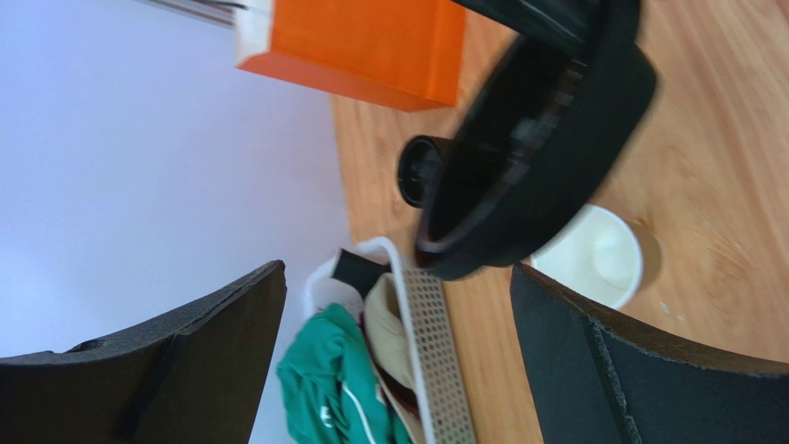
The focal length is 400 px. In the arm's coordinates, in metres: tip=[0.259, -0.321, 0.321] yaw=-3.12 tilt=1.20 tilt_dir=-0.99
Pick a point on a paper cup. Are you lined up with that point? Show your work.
Paper cup: pixel (590, 258)
Going straight down, the gripper lands at: (700, 259)
Error right in the picture ≈ -0.091 m
Error up in the picture ≈ -0.002 m
Picture right, in the arm's axes = (cos(yaw), sin(yaw)) = (cos(-3.12), sin(-3.12)) = (-1.000, -0.022)
Picture up, in the arm's axes = (-sin(yaw), cos(yaw)) = (0.022, -1.000)
Move = error right × picture right + error up × picture up = -0.091 × (-1.000, -0.022) + (-0.002) × (0.022, -1.000) = (0.091, 0.004) m
Target = tip + move = (0.259, -0.321) + (0.091, 0.004) = (0.350, -0.317) m
Distance to move = √(0.091² + 0.004²) = 0.091 m
Lined up (within 0.02 m)? 0.091 ≥ 0.02, so no
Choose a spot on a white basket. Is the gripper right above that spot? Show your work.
White basket: pixel (439, 389)
Going straight down, the gripper lands at: (700, 259)
Error right in the picture ≈ -0.245 m
Error up in the picture ≈ -0.166 m
Picture right, in the arm's axes = (cos(yaw), sin(yaw)) = (cos(-3.12), sin(-3.12)) = (-1.000, -0.022)
Picture up, in the arm's axes = (-sin(yaw), cos(yaw)) = (0.022, -1.000)
Move = error right × picture right + error up × picture up = -0.245 × (-1.000, -0.022) + (-0.166) × (0.022, -1.000) = (0.241, 0.171) m
Target = tip + move = (0.259, -0.321) + (0.241, 0.171) = (0.500, -0.150) m
Distance to move = √(0.241² + 0.171²) = 0.296 m
Lined up (within 0.02 m)? 0.296 ≥ 0.02, so no
